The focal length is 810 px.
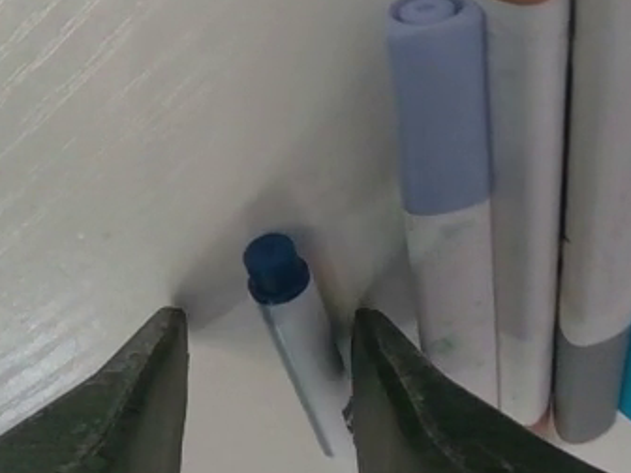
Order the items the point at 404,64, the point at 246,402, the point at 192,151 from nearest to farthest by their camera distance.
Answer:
the point at 404,64 < the point at 192,151 < the point at 246,402

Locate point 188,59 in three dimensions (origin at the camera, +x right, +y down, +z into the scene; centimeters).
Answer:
(-1.8, -2.5, 11.5)

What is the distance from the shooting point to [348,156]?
0.127 meters

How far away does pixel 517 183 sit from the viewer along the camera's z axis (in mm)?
120

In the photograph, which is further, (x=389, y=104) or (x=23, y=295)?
(x=23, y=295)

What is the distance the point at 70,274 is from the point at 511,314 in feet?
0.253

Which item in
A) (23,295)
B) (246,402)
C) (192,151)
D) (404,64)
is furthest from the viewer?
(246,402)

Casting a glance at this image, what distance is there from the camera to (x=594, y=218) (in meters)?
0.124

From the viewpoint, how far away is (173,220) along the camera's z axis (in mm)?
135

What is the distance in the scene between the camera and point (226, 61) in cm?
11.5

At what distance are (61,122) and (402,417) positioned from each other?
68mm

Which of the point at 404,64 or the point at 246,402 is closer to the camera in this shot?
the point at 404,64

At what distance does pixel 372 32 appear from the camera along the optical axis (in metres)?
0.113

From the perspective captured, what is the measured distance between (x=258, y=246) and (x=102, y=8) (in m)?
0.047

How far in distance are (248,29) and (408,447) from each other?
2.36 inches

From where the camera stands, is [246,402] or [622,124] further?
[246,402]

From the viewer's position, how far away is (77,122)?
0.122 m

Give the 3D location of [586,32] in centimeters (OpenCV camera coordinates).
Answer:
(3.5, -2.6, 10.5)

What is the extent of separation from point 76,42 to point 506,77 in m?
0.060

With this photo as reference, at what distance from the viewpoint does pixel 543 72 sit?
4.23 inches

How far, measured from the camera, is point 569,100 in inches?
4.50

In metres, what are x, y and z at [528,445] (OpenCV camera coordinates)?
(0.023, 0.022, 0.088)
